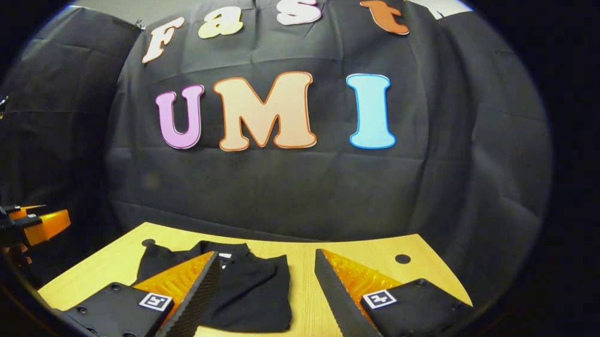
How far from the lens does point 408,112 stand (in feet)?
1.948

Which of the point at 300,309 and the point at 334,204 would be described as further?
the point at 334,204

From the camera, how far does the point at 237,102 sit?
662 millimetres

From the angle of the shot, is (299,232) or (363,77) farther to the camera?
(299,232)

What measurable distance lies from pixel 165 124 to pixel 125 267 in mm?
654

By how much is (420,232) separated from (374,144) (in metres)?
0.434

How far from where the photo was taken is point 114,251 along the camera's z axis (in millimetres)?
345

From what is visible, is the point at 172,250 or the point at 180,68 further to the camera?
the point at 180,68

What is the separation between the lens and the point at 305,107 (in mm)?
648

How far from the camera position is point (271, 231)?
2.353ft

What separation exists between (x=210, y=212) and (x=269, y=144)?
0.407 m

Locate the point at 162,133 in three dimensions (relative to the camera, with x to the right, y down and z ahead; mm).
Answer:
(-578, -186, 682)

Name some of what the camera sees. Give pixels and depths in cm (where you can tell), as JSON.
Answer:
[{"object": "wooden table", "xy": [304, 331]}, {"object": "garment", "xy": [238, 292], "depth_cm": 31.2}]

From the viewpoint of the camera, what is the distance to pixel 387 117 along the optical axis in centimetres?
60.9

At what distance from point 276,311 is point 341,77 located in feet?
2.520

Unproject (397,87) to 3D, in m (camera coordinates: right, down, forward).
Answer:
(0.359, -0.325, 0.587)

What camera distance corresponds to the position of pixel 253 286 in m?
0.340

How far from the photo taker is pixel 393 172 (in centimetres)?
62.7
